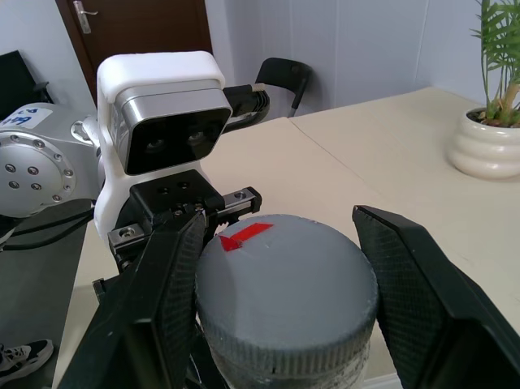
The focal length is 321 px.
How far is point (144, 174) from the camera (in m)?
0.15
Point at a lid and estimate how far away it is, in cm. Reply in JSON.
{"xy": [283, 279], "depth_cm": 7.8}
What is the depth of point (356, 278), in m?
0.08
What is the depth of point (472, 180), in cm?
45.2
